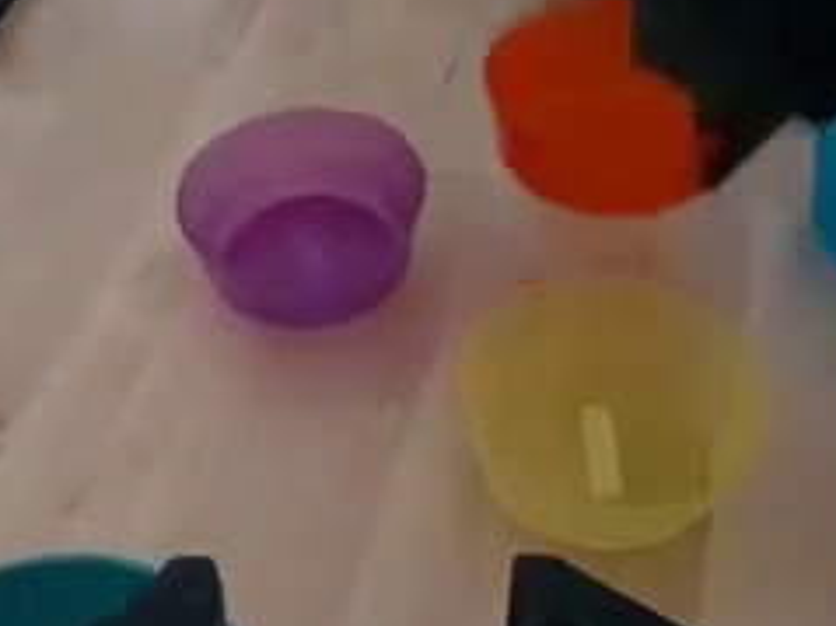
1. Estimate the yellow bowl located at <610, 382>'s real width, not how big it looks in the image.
12.4 cm, roughly.
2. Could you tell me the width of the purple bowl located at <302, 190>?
About 11.4 cm, judging by the image.
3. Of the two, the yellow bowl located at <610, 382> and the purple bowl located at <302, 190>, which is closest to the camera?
The yellow bowl, by the look of it.
